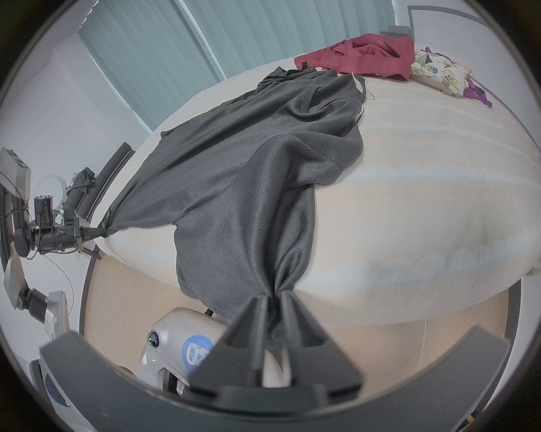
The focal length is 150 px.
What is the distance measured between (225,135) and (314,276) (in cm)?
22.3

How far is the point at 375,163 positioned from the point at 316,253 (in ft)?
0.308

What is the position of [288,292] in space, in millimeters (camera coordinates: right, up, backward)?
(11, -46, -83)

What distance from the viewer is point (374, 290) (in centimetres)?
7.2

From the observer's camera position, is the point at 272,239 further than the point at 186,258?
No

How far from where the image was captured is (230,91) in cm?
46.4

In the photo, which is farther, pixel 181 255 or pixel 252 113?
pixel 252 113

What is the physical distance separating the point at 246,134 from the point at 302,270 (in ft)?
0.632

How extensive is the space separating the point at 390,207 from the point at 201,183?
0.574 ft

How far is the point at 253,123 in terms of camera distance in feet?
0.657

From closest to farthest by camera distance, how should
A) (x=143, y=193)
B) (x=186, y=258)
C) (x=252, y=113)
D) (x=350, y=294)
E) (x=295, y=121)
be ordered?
(x=350, y=294), (x=186, y=258), (x=295, y=121), (x=252, y=113), (x=143, y=193)

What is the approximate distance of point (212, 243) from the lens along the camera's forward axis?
0.112 m

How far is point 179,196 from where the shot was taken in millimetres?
158

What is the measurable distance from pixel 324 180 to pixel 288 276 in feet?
0.244

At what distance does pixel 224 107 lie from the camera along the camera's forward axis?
0.285 meters

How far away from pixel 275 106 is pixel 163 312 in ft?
3.086

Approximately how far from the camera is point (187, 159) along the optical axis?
0.212m

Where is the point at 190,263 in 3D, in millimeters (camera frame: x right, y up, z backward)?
(-70, -41, -117)

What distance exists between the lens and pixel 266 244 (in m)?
0.097

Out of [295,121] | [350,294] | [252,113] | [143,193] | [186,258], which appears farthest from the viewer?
[143,193]

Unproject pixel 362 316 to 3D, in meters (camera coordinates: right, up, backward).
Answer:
(0.058, -0.063, -0.072)

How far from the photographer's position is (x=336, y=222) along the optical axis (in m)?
0.094

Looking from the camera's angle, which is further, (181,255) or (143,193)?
(143,193)
